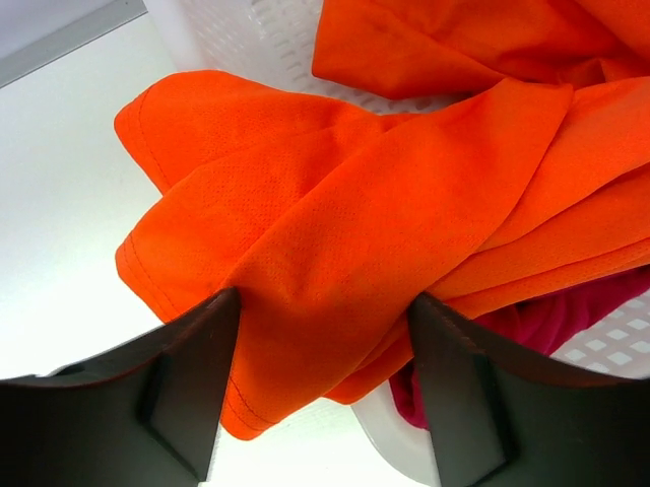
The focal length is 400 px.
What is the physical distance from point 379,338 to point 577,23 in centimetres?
18.3

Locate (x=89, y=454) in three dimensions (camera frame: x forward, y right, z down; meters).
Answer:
(0.060, -0.035, 0.032)

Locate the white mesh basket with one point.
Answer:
[245,42]

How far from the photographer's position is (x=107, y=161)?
0.289 metres

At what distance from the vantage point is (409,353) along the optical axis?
150mm

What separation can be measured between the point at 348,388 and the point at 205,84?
135 mm

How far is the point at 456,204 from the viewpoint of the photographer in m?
0.139

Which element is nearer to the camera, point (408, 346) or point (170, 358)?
point (170, 358)

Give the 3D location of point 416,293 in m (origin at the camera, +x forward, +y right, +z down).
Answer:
(0.137, 0.033, 0.018)

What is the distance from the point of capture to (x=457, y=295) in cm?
14.5

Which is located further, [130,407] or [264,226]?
[264,226]

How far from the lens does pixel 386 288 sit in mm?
137

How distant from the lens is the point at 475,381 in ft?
0.260

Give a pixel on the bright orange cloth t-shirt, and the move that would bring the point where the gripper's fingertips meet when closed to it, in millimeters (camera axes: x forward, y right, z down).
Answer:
[335, 194], offset (-5, 5, -38)

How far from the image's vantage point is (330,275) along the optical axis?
0.139m

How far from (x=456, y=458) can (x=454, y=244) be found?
0.068 metres

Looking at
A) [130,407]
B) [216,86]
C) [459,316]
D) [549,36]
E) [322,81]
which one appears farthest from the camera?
[322,81]

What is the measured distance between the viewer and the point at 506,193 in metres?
0.139

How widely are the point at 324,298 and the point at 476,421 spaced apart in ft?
0.226
